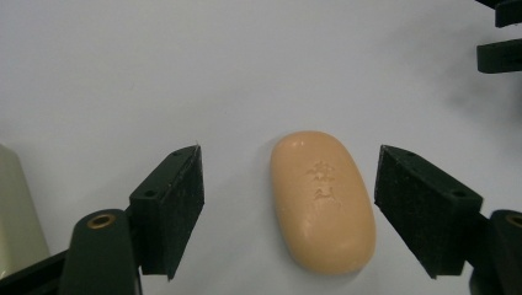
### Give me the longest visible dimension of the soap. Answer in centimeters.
~8.6cm

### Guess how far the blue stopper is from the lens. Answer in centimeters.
Blue stopper not visible

